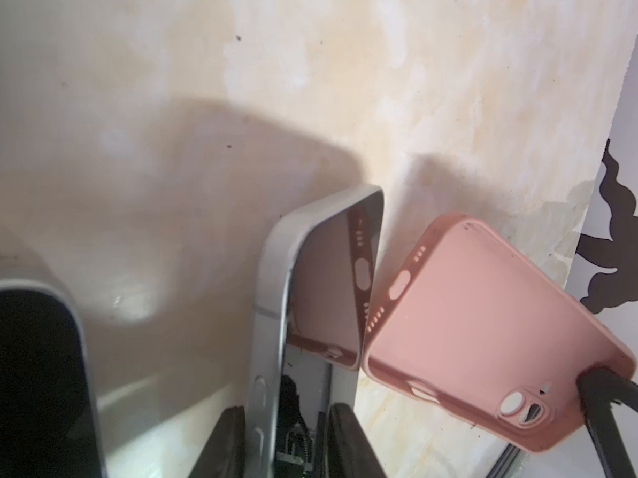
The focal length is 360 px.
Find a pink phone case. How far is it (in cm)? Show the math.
Position in the image: (481, 340)
Edge pixels: (441, 406), (549, 278)
Size in the image = sqrt((549 - 441)^2 + (406 - 278)^2) = 167 px
Physical size: about 7.7 cm
Depth = focal length * physical size / size in the image = 360 * 7.7 / 167 = 16.6 cm
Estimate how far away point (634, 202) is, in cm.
44.6
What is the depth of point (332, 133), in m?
0.113
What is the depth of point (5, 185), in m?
0.063
